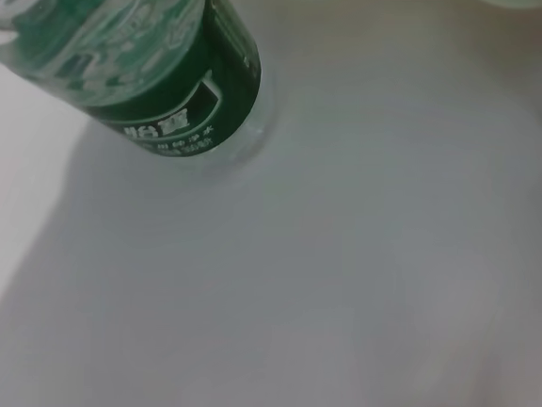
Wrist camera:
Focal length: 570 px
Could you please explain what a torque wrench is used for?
A torque wrench is used to tighten a bolt or nut to a specific torque.

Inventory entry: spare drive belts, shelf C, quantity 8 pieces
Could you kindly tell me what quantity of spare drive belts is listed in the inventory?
The inventory lists 8 pieces.

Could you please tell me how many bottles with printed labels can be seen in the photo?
One labelled bottle

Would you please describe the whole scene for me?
A clear bottle with a green label and white writing is partly visible in the upper left, on a plain, pale grey surface. Most of the surface is empty, with a soft shadow on the left. A small part of a pale, rounded object shows at the top right edge.

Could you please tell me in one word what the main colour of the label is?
Green

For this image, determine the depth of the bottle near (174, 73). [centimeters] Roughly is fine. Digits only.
16

